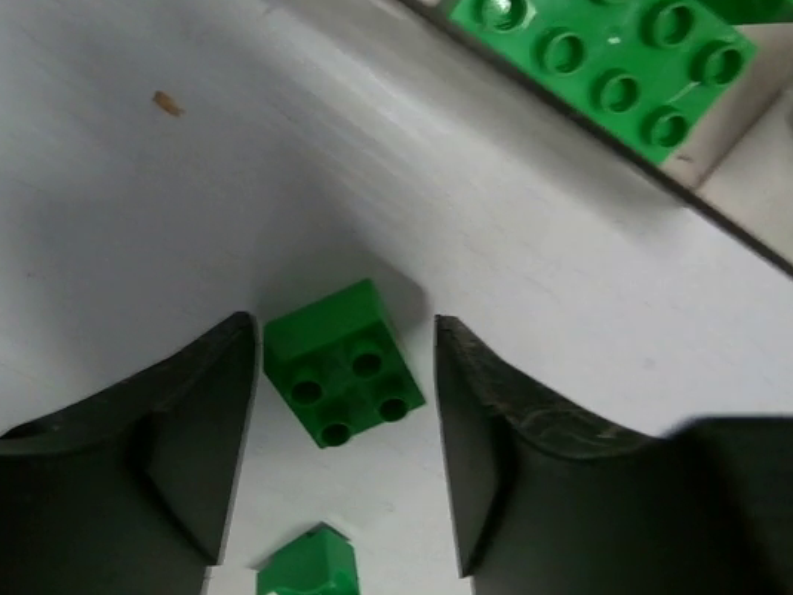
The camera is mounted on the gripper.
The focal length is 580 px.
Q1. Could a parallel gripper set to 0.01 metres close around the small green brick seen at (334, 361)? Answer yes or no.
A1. No

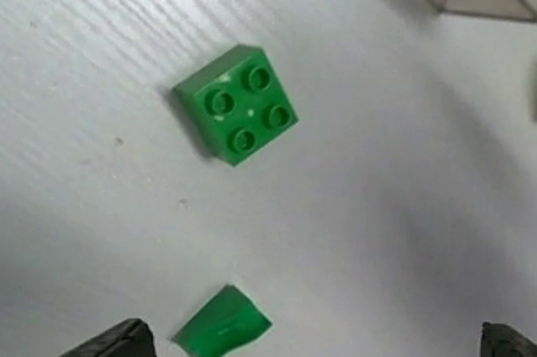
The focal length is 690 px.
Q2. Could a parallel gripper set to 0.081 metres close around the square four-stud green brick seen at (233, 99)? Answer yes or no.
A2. Yes

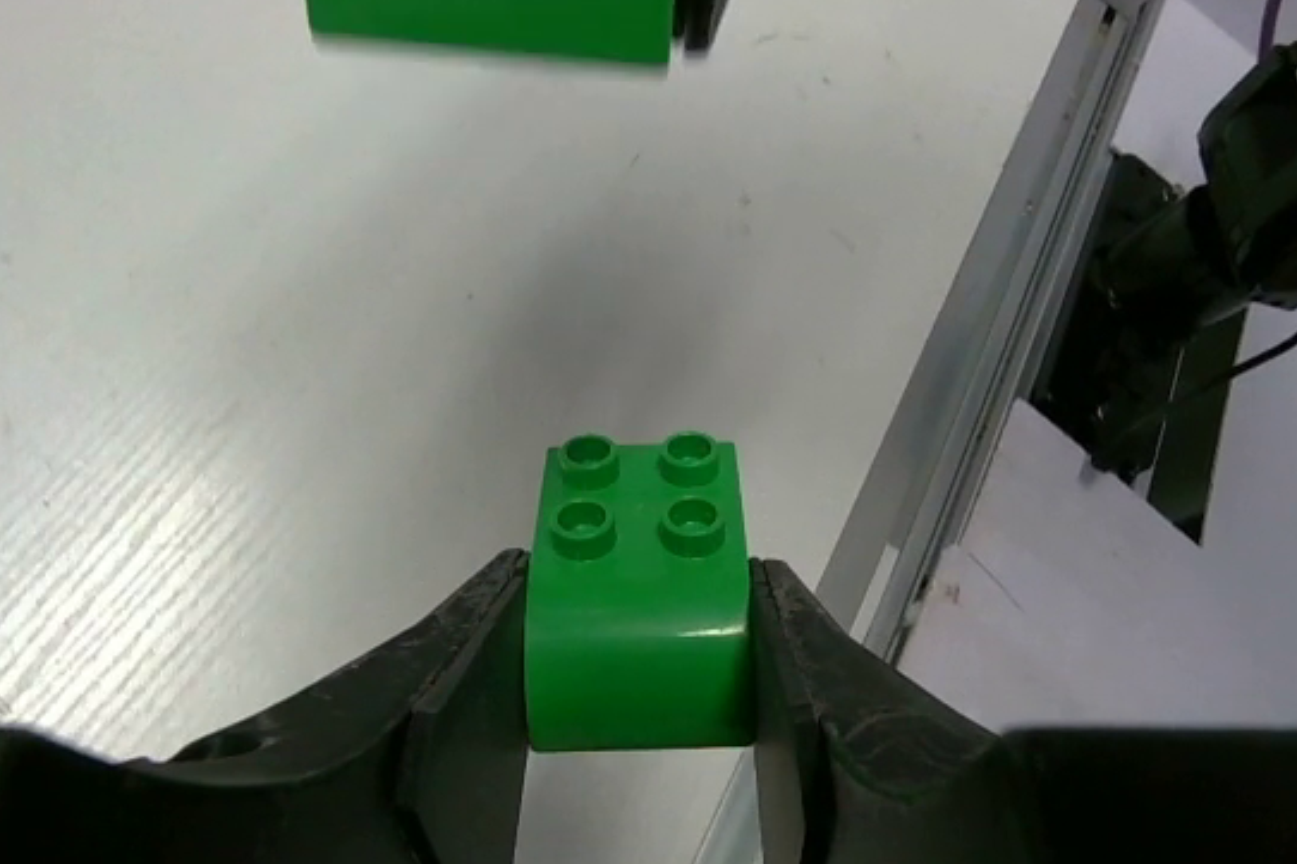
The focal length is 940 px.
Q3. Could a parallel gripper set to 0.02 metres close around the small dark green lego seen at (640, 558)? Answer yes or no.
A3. No

